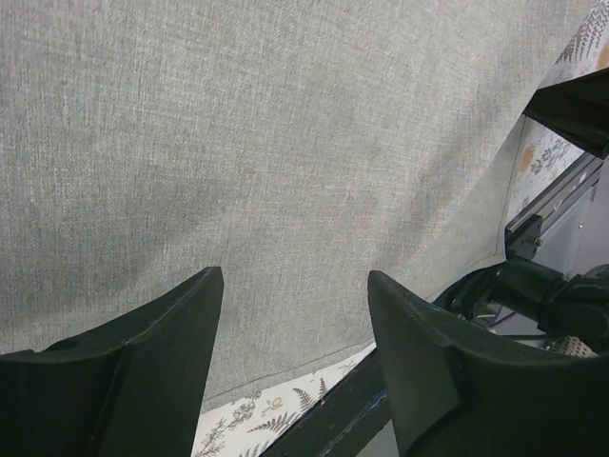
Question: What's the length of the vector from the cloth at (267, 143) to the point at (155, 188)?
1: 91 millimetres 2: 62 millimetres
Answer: 2

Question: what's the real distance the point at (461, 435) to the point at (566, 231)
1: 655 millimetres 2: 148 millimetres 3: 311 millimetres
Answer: 1

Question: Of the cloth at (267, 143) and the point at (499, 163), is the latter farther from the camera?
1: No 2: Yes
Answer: 2

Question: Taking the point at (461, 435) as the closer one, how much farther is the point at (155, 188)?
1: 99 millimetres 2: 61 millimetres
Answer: 1

